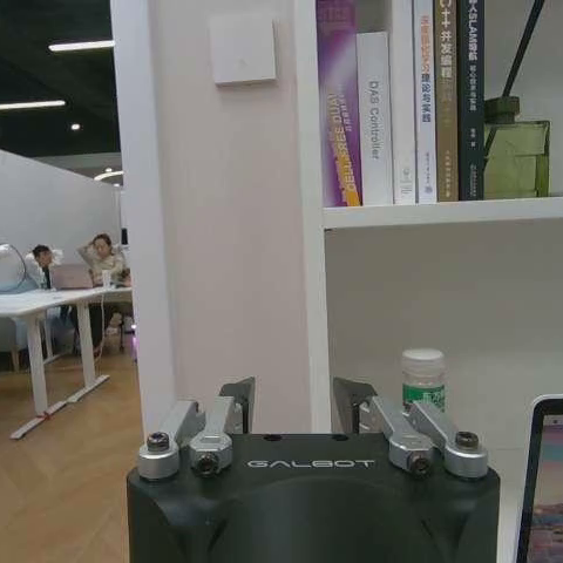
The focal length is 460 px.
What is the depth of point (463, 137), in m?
0.444
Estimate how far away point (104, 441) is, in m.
2.457
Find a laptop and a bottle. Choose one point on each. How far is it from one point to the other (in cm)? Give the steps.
Laptop: at (68, 276), depth: about 394.2 cm
Bottle: at (424, 364), depth: about 43.8 cm
Offset in the image plane: about 188.4 cm
Depth offset = 394.2 - 43.8 = 350.4 cm
Distance = sqrt(offset in the image plane^2 + depth offset^2) = sqrt(188.4^2 + 350.4^2) = 397.8 cm
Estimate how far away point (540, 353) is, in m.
0.650
